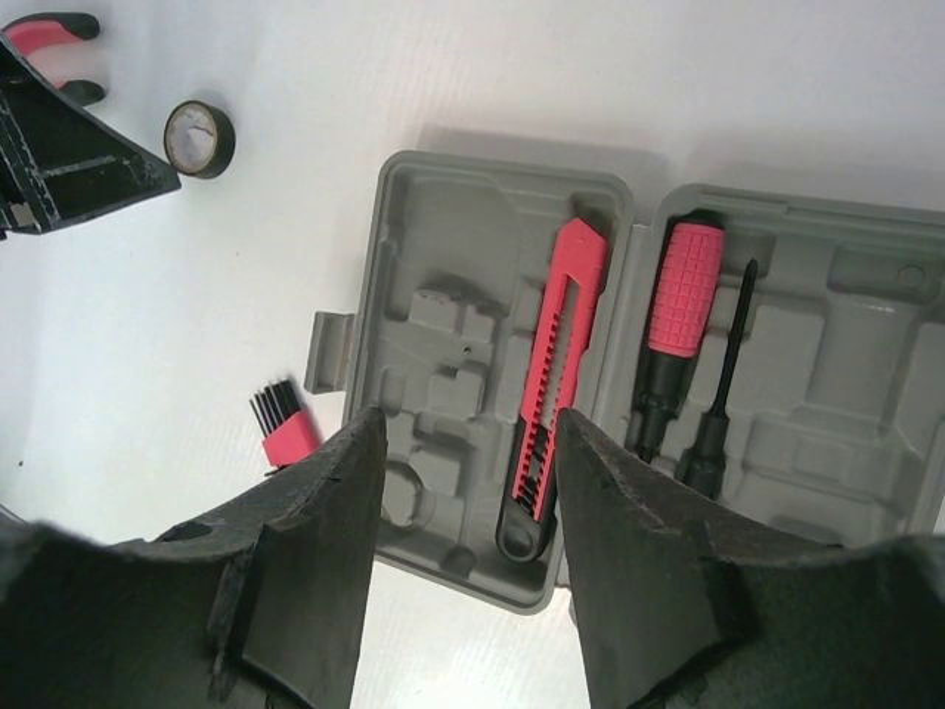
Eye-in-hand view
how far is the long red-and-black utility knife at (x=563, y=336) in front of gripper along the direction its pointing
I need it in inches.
3.6
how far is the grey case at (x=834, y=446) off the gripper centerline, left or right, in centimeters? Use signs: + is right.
14.7
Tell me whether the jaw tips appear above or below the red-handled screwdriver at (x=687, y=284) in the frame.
Below
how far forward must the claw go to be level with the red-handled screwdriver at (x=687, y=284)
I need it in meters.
0.085
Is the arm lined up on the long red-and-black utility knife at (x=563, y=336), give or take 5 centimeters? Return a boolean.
False
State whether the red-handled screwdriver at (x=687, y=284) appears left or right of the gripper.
right
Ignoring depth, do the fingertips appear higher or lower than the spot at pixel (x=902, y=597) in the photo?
Higher
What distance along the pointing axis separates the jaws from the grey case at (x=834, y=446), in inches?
1.4
